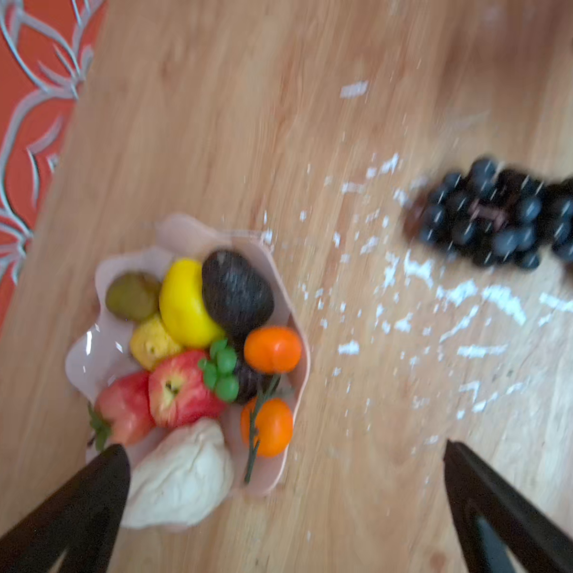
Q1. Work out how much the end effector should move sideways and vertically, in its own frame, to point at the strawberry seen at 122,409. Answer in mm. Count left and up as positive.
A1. +144, -142

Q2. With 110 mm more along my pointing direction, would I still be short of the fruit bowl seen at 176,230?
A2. yes

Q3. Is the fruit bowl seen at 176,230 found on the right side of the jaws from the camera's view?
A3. no

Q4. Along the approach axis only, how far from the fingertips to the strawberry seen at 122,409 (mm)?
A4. 146

